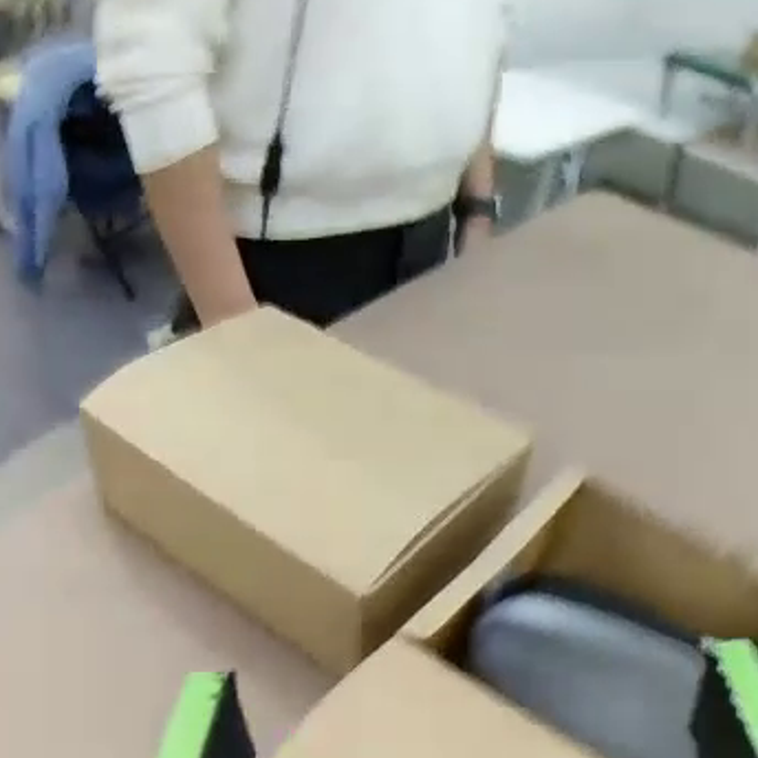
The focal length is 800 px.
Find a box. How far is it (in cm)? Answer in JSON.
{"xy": [302, 472], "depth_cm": 45.4}
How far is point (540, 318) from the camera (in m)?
0.81
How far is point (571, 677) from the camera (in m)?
0.41
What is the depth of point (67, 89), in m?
1.88
